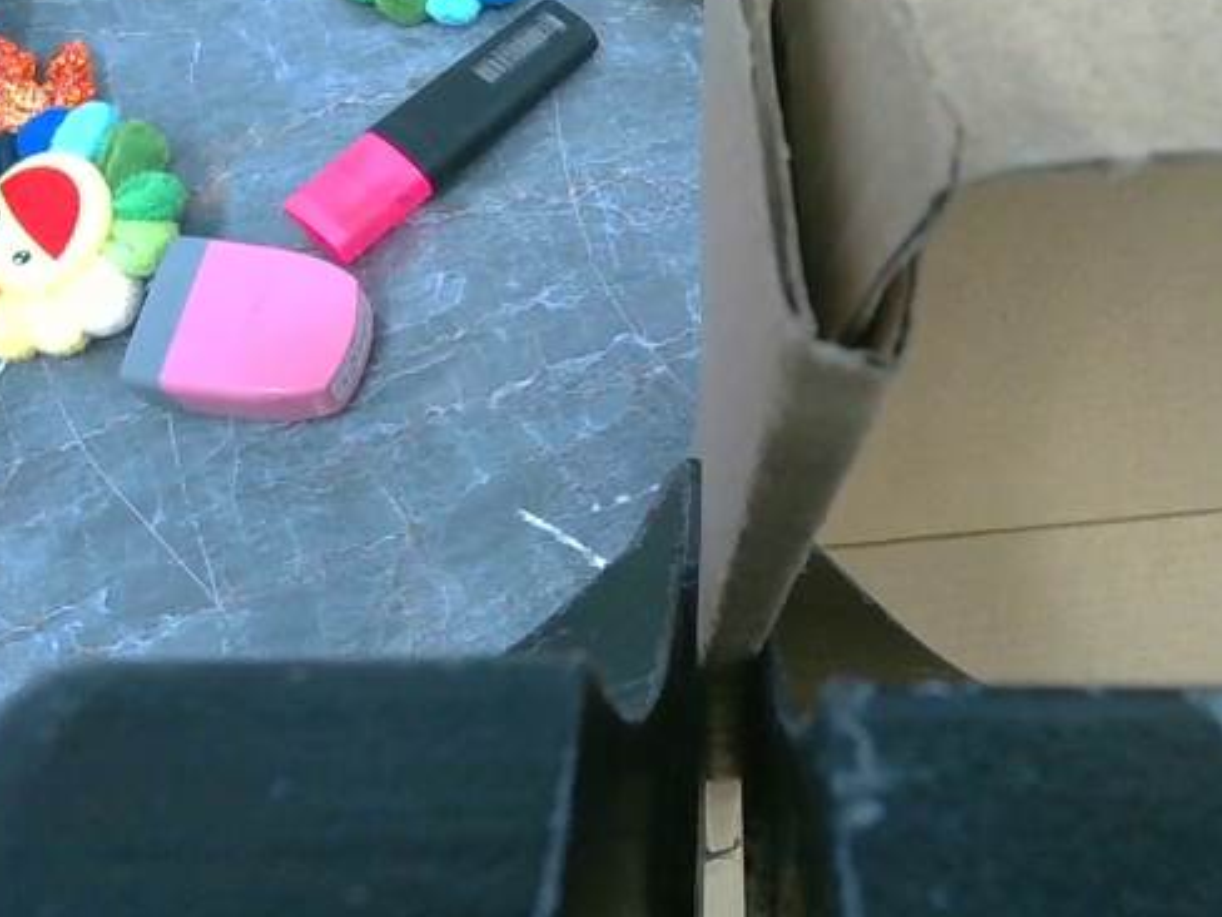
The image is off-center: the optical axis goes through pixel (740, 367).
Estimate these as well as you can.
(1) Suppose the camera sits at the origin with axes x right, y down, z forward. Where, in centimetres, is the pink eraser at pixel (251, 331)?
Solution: (-12.3, -0.9, 24.6)
